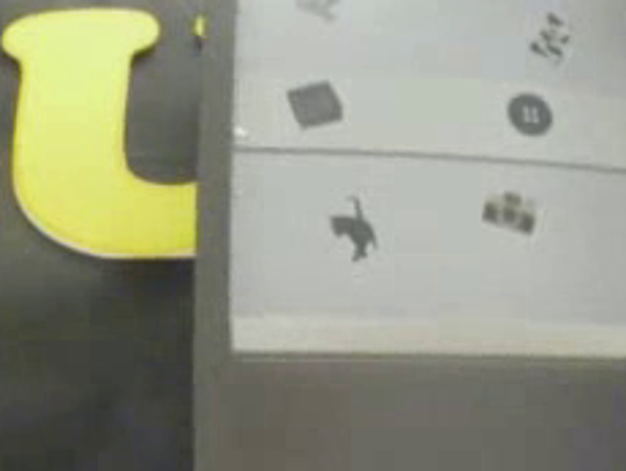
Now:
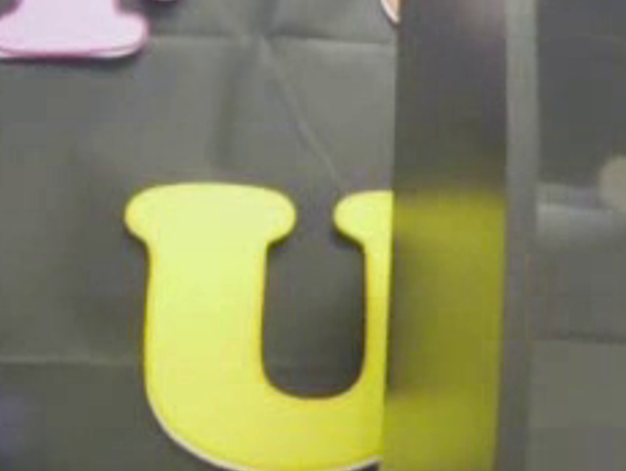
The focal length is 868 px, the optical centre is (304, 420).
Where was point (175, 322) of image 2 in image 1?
[42, 125]
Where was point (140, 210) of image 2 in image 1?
[16, 35]
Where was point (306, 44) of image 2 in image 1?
out of view
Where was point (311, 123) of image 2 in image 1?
out of view
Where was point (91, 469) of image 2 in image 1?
out of view
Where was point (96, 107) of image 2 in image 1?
out of view
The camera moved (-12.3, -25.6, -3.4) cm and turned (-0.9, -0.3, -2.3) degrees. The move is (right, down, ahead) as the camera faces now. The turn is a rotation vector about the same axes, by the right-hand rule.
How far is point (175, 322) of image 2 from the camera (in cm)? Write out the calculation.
Match in image 1: (42, 125)
Lens distortion: too large to triangulate
Depth by eye ≈ 85.5 cm
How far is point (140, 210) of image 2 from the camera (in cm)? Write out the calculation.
Match in image 1: (16, 35)
Lens distortion: too large to triangulate
Depth by eye ≈ 85.4 cm
